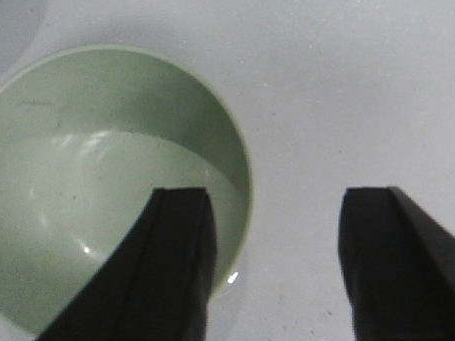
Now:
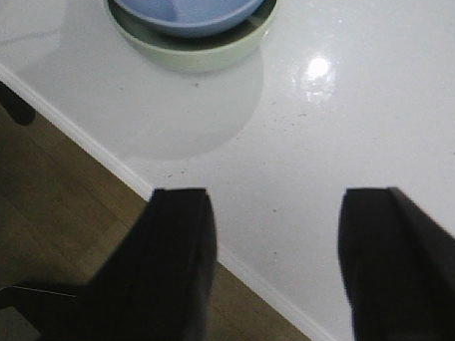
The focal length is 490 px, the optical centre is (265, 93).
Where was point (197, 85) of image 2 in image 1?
hidden
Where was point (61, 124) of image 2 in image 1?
out of view
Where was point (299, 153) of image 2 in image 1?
out of view
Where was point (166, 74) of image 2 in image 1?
hidden
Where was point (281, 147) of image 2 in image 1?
out of view
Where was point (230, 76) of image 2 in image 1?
hidden
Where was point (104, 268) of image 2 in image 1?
on the gripper
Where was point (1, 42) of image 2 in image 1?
out of view
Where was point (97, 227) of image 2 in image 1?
hidden
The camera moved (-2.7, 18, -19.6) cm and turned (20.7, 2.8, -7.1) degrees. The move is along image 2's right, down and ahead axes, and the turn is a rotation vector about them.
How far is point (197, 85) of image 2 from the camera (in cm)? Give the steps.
In image 1: hidden, so can't triangulate
Depth ≈ 40.2 cm
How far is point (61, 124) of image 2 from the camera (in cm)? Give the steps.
In image 1: out of view, so can't triangulate
Depth ≈ 38.3 cm
